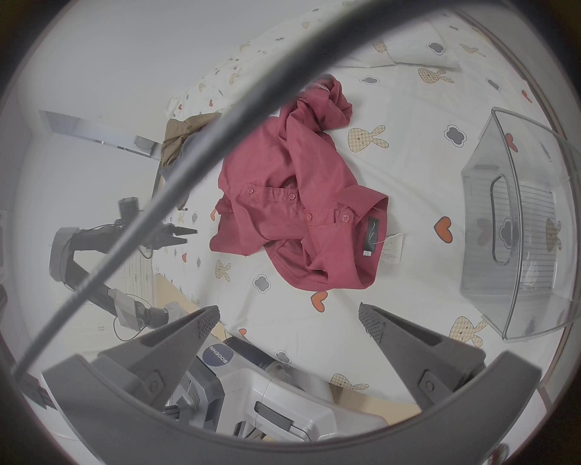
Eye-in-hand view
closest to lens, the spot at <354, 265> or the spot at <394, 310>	the spot at <354, 265>
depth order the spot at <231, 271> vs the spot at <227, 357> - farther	the spot at <231, 271>
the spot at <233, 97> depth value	54.2cm
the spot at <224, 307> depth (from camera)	43.9cm
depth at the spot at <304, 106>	25.9cm
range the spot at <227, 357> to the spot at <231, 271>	23.0cm
